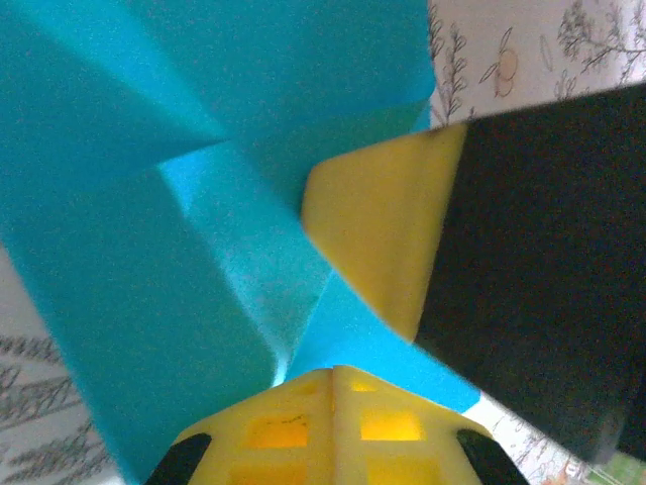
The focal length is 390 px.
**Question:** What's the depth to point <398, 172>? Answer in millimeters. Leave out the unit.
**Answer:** 62

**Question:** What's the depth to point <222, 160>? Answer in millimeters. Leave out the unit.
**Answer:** 77

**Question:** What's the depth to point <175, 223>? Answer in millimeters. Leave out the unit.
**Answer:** 75

